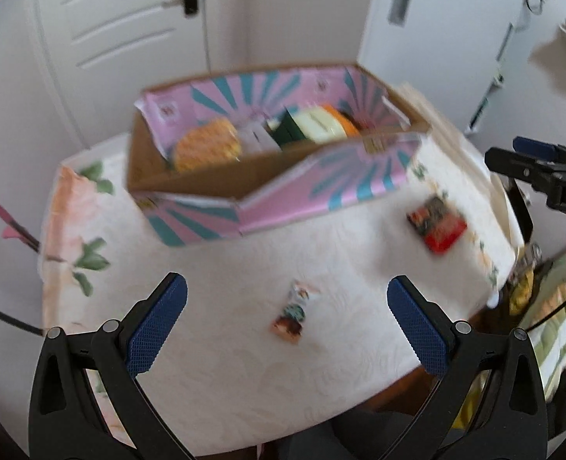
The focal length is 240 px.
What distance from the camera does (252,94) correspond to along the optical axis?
0.938ft

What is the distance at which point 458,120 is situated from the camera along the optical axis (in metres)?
0.709

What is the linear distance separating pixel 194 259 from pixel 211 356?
0.100 meters

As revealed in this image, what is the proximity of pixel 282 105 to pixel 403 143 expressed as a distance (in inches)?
7.19

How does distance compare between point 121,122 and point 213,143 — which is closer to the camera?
point 213,143

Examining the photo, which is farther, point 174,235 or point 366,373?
point 174,235

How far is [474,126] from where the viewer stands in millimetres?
965

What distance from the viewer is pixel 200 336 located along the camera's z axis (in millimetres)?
200

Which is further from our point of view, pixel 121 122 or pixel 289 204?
pixel 121 122

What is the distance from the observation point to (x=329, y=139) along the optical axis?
0.607 ft

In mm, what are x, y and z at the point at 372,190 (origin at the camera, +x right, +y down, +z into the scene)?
(111, -47, 277)

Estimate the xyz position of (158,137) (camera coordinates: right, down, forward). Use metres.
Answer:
(-0.160, -0.113, 0.258)

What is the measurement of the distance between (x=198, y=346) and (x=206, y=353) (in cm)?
1.1

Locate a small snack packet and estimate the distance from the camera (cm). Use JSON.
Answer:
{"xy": [294, 314], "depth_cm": 20.9}

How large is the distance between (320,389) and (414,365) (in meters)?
0.098

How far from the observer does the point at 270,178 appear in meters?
0.193

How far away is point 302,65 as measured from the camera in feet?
0.881

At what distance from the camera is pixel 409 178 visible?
0.310 m
